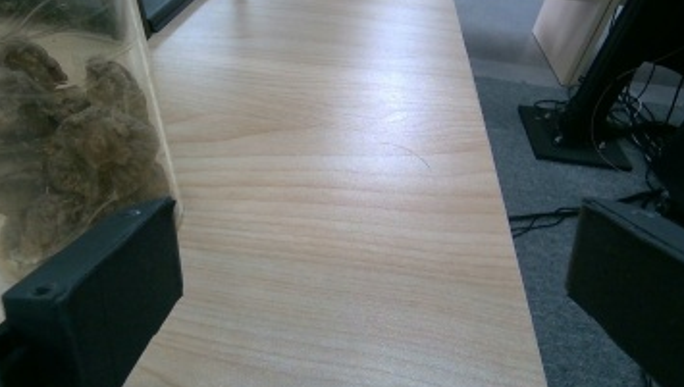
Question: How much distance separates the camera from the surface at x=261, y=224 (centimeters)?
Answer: 16.2 centimeters

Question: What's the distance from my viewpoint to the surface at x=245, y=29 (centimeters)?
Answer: 28.7 centimeters

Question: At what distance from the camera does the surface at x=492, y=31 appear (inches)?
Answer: 82.2 inches

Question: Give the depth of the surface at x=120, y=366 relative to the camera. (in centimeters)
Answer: 6.8 centimeters

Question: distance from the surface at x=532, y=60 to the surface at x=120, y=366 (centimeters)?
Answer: 212.0 centimeters

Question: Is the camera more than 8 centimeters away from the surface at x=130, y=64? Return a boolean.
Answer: True

